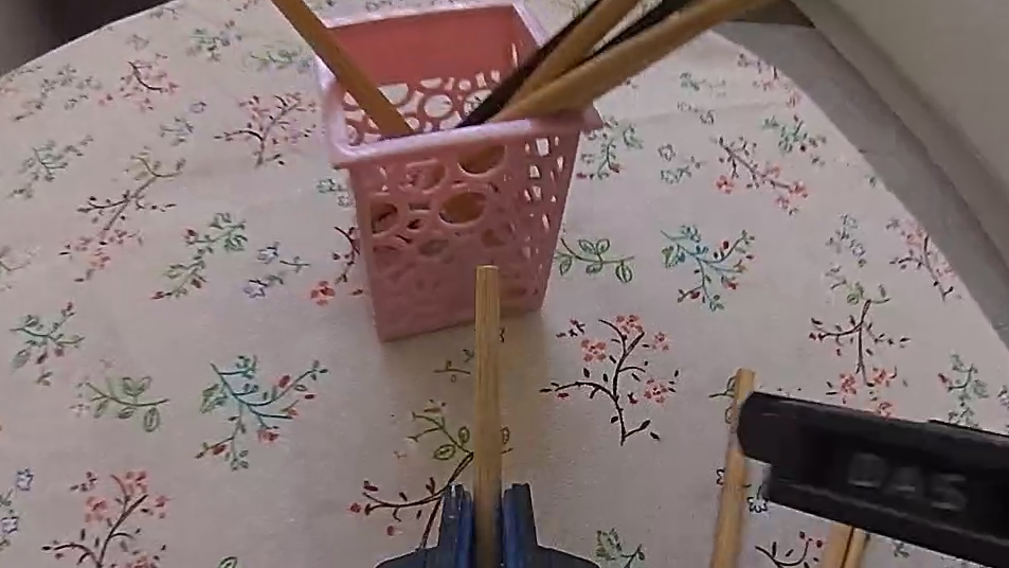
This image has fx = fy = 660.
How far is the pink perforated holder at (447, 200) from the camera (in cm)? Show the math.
True size ≈ 6.7 cm
Opposite edges: (350, 184), (579, 136)
Apparent size = √((579 − 350)² + (184 − 136)²) = 234 px
Depth = focal length × true size ÷ apparent size = 660 × 6.7 ÷ 234 = 18.9 cm
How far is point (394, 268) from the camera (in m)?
0.213
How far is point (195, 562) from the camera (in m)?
0.199
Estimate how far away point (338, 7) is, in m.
0.363
